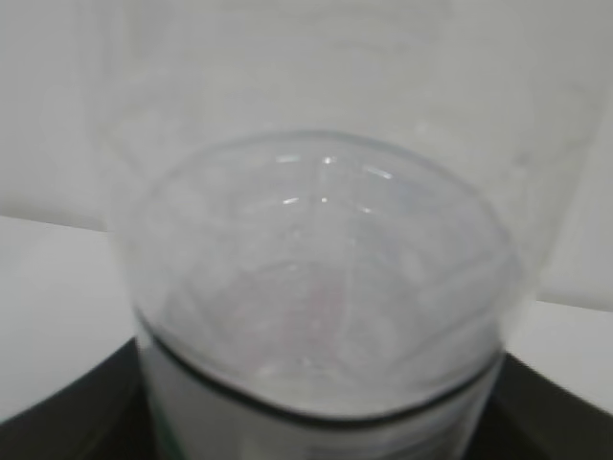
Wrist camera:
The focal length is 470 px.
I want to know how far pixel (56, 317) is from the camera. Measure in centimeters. ~31.7 centimeters
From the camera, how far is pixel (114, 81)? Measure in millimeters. ~340 millimeters
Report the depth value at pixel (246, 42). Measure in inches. ~12.4 inches
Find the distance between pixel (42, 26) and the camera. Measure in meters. ~0.338 meters
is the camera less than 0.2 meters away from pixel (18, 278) No
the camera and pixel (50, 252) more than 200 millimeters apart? Yes
